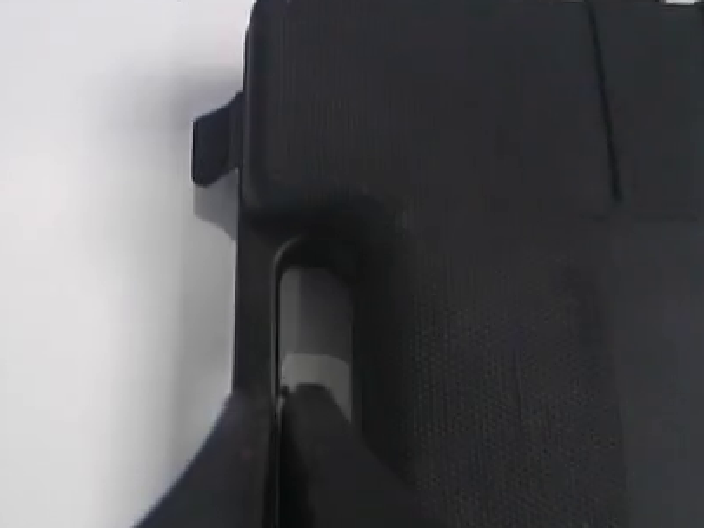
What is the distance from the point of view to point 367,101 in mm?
264

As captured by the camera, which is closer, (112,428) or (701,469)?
(701,469)

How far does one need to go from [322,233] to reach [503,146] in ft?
0.197

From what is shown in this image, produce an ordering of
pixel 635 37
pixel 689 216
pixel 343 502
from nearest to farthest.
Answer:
pixel 343 502 < pixel 689 216 < pixel 635 37

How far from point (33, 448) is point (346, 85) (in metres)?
0.153

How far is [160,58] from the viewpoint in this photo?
1.069ft

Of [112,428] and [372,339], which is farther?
[112,428]

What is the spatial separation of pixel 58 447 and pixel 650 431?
17.7 cm

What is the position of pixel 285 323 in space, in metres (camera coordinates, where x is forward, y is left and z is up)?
(0.292, 0.023, -0.021)

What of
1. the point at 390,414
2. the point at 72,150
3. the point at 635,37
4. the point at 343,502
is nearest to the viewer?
the point at 343,502

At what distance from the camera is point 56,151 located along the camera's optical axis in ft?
1.007

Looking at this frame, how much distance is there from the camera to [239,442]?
97mm

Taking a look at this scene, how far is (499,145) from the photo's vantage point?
0.264m

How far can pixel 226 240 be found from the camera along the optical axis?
11.93 inches

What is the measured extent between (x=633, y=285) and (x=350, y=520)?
0.189 meters

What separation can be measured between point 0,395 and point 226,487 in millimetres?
214

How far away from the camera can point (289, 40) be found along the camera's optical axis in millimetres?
270

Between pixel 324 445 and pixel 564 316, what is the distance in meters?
0.160

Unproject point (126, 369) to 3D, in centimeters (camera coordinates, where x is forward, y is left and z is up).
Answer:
(28.2, 7.6, -3.5)

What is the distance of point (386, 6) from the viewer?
0.278 meters

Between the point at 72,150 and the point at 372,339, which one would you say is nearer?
the point at 372,339

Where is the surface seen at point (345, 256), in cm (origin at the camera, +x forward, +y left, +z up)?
(26.1, 0.2, 0.2)

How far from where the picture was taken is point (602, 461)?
233mm
